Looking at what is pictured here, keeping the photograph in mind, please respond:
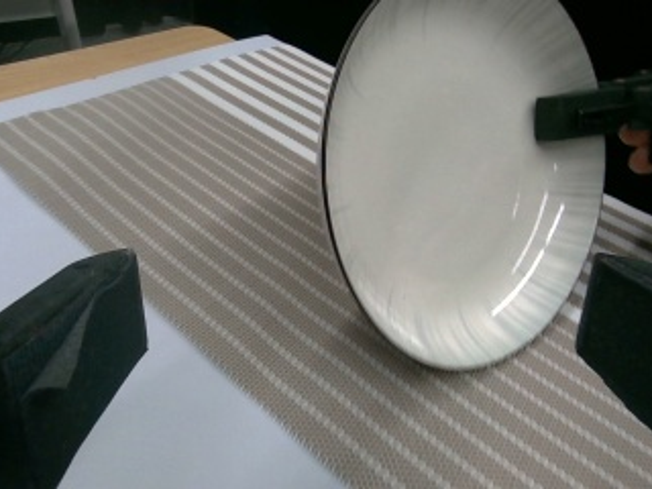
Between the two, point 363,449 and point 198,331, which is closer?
point 363,449

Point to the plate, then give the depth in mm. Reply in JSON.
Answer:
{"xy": [465, 184], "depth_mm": 224}

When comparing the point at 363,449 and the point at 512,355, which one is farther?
the point at 512,355

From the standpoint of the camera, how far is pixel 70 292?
0.223ft

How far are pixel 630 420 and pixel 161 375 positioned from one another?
213mm

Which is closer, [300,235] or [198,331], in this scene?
[198,331]

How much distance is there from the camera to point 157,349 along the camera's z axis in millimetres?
192

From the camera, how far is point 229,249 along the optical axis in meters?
0.240

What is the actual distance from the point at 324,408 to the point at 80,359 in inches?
5.32

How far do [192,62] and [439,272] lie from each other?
30.3cm

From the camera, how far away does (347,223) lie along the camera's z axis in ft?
0.555

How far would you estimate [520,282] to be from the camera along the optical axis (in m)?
0.235

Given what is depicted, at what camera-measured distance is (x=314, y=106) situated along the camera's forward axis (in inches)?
14.48

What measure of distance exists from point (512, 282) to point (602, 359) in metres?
0.154

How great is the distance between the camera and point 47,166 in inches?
10.29

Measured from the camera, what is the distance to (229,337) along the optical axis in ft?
0.660

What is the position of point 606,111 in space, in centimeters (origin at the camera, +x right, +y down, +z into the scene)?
(13.9, -6.6, 22.2)

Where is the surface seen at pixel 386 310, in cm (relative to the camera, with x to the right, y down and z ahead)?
(2.4, 2.7, 18.1)
